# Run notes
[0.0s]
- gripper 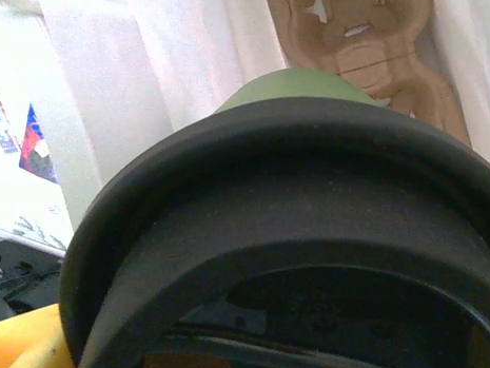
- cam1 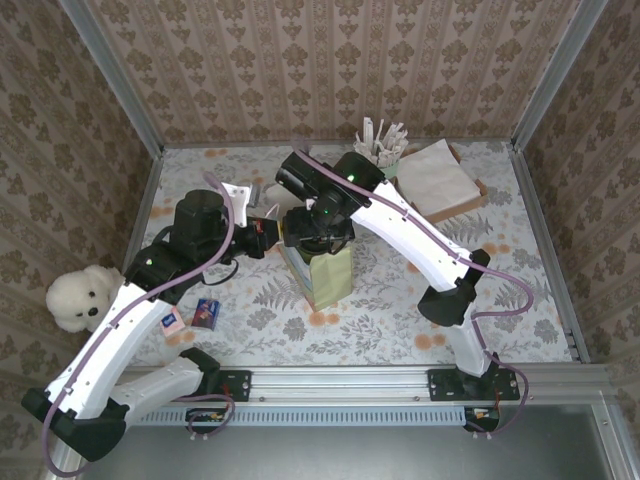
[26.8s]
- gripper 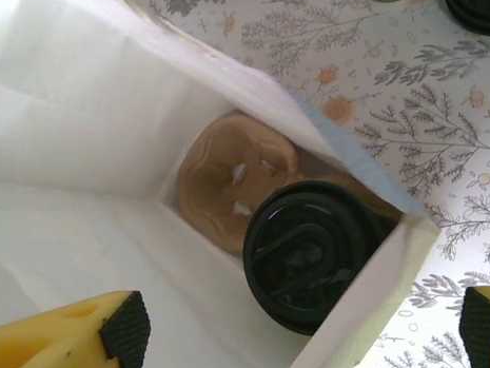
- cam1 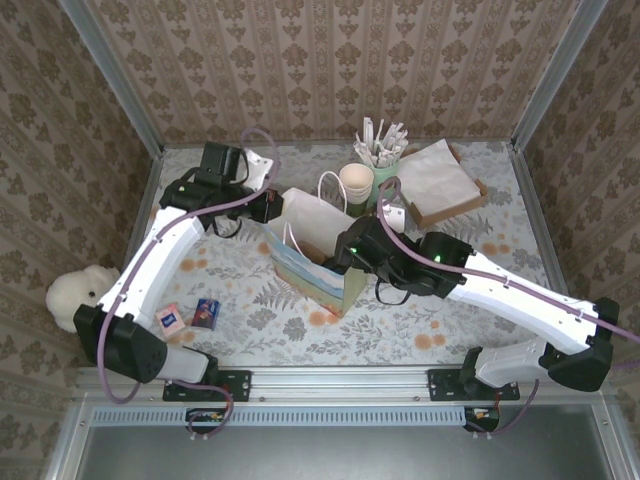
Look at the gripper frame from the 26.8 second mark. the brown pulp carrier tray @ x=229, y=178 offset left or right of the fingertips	left by 6 cm
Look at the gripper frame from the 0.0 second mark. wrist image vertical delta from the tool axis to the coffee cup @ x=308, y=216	up by 4 cm
